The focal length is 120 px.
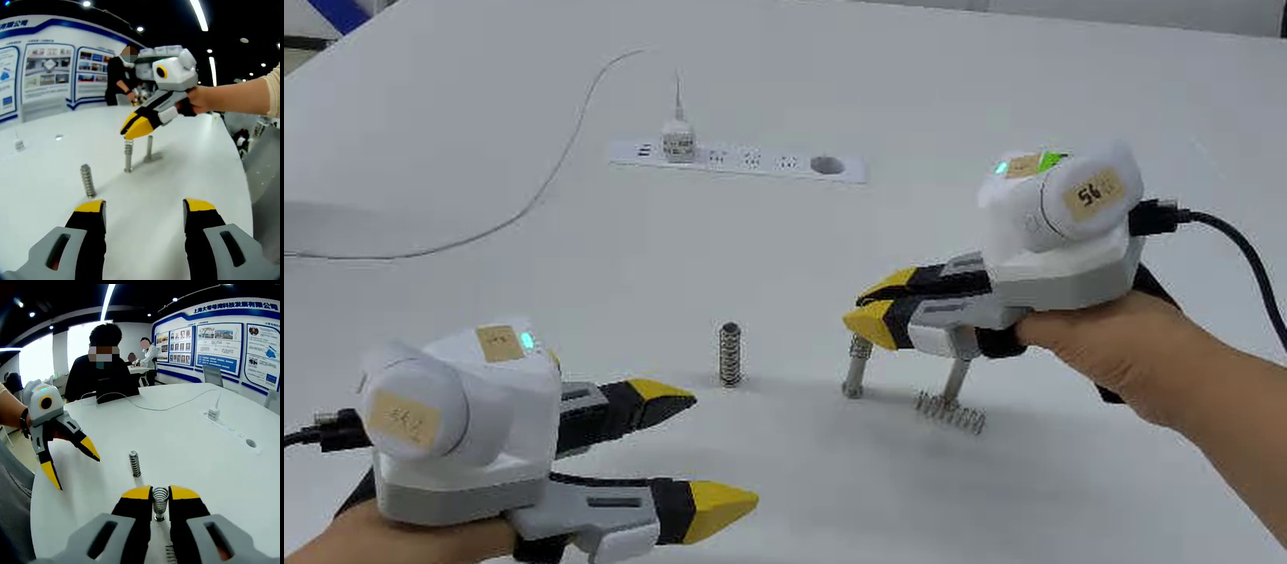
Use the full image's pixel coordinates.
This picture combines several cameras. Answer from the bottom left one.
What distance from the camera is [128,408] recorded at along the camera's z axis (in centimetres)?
50.5

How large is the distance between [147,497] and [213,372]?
2123 mm

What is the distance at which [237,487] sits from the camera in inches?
6.04

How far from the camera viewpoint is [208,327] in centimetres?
161.0

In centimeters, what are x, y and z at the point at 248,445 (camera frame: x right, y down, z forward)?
(30.3, 6.1, 24.2)

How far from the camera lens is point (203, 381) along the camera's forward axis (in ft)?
7.49

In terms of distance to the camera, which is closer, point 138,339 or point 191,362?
point 191,362

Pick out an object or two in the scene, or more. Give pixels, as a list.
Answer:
- gripped spring (158, 499)

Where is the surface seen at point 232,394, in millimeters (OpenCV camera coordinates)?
(670, -235, 702)

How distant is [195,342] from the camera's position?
6.903 feet

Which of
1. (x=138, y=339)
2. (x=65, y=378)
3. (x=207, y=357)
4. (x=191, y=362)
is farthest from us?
(x=138, y=339)

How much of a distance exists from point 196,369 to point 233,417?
8.167ft

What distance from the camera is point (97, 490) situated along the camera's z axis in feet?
0.63

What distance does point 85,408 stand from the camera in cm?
54.9

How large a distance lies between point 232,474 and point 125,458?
0.23 m

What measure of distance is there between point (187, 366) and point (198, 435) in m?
2.91

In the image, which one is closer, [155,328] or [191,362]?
[191,362]

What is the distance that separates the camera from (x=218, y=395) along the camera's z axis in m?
0.64
